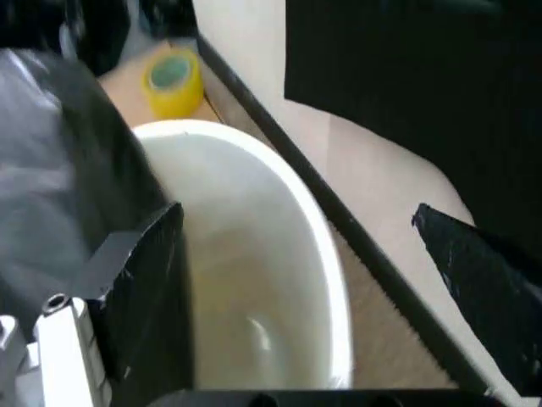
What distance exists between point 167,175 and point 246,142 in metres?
0.084

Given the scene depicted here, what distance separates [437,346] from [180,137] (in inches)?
15.20

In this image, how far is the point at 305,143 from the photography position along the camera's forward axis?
47.4cm

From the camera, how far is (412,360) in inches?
15.26

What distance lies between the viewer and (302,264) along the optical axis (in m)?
0.231

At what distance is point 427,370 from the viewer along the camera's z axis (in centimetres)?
38.0

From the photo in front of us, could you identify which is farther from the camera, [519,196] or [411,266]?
[411,266]

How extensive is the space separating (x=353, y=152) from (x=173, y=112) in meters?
0.359

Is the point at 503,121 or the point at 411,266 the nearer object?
the point at 503,121

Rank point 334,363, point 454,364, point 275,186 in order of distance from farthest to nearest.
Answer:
point 454,364, point 275,186, point 334,363

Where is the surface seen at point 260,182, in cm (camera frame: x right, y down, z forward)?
(-0.6, -1.4, 23.6)

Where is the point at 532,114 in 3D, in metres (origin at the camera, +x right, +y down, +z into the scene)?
(0.158, -0.040, 0.162)

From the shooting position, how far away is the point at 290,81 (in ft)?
1.017

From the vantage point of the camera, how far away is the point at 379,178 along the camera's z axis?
0.353 m

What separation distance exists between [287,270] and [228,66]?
0.469 meters

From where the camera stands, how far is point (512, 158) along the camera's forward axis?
7.12 inches

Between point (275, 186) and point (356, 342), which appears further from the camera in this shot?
point (356, 342)

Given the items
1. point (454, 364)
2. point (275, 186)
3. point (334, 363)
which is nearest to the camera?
point (334, 363)

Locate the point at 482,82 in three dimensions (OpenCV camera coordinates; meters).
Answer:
(0.140, -0.059, 0.177)

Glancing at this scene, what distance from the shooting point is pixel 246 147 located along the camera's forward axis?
230 millimetres

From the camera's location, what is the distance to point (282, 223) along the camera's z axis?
0.781 ft

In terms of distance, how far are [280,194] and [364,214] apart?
23.1 centimetres

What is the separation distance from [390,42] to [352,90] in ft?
0.173
